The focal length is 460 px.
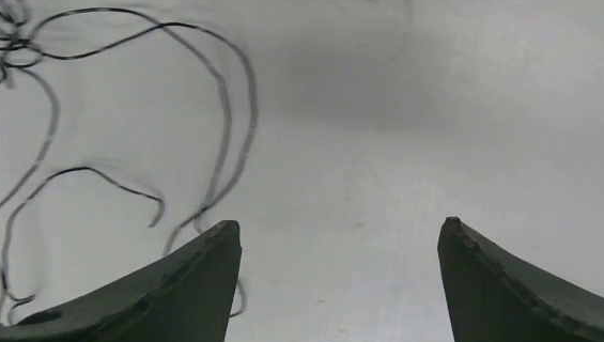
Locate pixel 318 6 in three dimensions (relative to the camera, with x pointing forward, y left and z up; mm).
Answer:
(207, -7, 74)

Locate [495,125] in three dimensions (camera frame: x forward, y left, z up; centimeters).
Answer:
(21.2, -9.2, 2.2)

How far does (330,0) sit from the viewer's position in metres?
0.206

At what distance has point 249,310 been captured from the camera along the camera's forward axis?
0.266 metres

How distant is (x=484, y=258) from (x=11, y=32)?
240mm

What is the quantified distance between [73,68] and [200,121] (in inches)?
2.61

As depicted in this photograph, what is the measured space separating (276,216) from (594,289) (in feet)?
0.573

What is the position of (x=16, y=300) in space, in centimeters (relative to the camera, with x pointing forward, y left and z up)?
(28.7, 17.0, -7.7)

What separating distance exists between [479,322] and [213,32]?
17.3cm

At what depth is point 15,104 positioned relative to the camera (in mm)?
244

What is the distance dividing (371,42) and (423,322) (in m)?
0.155

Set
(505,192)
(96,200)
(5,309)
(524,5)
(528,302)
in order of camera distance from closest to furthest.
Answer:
(528,302)
(524,5)
(505,192)
(96,200)
(5,309)

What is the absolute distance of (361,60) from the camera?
21.2 cm

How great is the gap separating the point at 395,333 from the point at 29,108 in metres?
0.228

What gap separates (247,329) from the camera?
0.887ft

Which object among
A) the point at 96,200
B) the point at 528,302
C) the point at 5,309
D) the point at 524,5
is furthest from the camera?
the point at 5,309

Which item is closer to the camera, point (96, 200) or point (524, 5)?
point (524, 5)

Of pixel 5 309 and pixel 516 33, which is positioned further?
pixel 5 309

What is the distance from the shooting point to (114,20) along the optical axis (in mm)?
223

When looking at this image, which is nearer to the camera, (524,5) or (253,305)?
(524,5)

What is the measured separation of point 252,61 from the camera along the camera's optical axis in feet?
0.721

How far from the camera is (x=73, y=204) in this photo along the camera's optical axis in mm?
259

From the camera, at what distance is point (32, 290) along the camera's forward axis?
283mm
